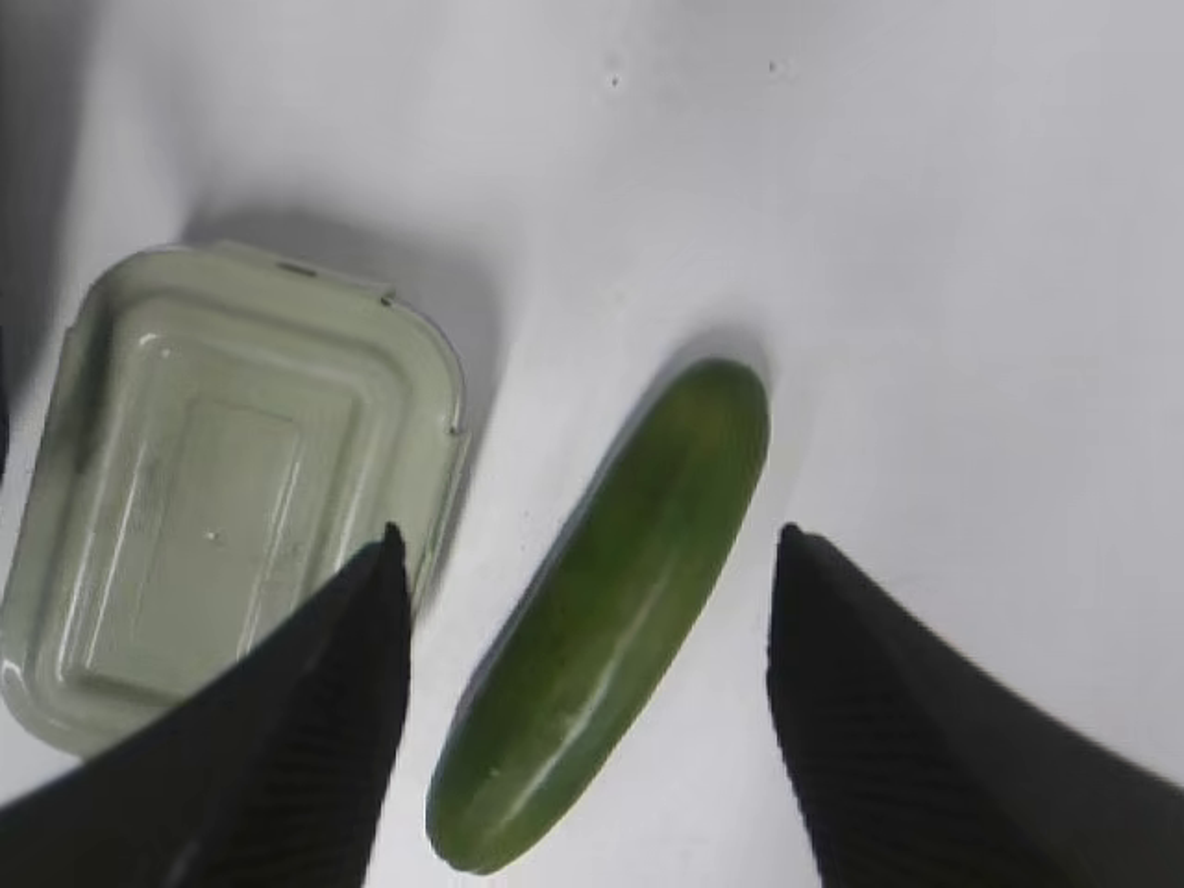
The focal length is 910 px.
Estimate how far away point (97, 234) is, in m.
0.294
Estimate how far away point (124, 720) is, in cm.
24.5
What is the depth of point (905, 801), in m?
0.077
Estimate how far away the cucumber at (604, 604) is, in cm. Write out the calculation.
Actual size ~ 5.0 cm
Endpoints: (540, 566), (677, 648)
Size in pixels = sqrt((677 - 540)**2 + (648 - 566)**2) = 160 px
Distance from the camera = focal length * actual size / size in pixels = 910 * 5.0 / 160 = 28.4 cm
